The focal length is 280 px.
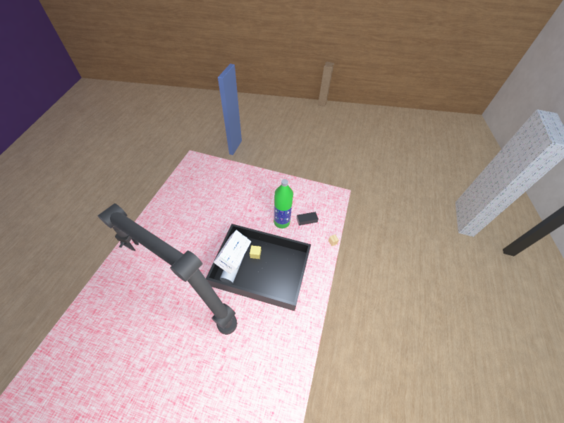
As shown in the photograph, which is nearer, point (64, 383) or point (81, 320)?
point (64, 383)

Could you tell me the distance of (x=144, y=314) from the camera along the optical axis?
3.761 feet

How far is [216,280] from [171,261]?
39.5cm

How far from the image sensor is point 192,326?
1126 millimetres

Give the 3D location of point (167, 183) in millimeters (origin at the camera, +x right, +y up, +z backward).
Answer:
(-658, 160, -1581)

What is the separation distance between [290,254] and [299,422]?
647 millimetres

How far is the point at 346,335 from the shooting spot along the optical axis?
188.5cm

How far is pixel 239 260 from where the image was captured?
116.3 cm

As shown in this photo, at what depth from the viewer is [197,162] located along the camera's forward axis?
1.693 meters

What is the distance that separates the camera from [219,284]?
1.172 metres

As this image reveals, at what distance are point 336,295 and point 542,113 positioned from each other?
183.4 cm

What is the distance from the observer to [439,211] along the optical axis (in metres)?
2.573

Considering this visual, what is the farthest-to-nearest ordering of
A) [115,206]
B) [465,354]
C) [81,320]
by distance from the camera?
[465,354]
[81,320]
[115,206]

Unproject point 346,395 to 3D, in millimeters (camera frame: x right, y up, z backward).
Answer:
(394, -1123, -1682)

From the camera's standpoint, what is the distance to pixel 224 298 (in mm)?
1200

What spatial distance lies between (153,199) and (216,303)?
838 mm

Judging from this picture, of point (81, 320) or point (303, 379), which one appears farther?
point (81, 320)

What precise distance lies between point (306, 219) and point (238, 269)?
428 millimetres

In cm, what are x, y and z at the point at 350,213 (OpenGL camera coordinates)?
(62.8, -2.3, -251.1)

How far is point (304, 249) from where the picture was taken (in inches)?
52.14

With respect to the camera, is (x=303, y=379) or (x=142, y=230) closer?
(x=142, y=230)

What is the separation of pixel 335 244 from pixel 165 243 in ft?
2.704

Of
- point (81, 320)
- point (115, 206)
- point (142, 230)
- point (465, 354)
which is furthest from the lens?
point (465, 354)
